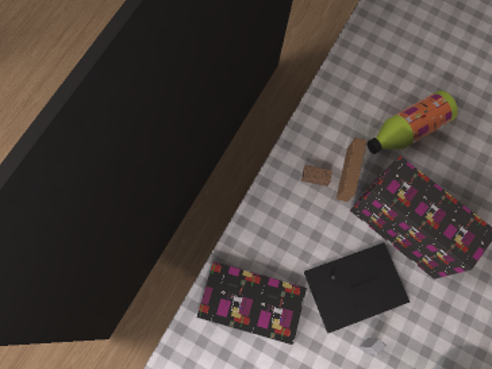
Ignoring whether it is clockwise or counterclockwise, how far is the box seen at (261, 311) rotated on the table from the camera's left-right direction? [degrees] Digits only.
15
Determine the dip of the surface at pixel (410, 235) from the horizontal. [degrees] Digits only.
90
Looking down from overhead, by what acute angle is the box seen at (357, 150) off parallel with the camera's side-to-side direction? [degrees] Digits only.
75
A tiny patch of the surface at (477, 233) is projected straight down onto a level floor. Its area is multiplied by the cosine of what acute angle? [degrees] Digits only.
0
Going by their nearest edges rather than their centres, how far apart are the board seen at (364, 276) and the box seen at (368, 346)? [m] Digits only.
0.03
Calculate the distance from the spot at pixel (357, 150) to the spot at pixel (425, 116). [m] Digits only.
0.16
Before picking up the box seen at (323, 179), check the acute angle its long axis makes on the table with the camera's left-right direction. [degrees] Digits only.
11
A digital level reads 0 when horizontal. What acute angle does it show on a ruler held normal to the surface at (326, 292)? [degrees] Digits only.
90
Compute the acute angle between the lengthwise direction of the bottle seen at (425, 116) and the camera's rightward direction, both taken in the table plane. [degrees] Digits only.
31
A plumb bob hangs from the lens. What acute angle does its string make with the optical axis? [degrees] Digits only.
18
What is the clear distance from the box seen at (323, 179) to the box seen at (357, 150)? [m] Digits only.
0.02
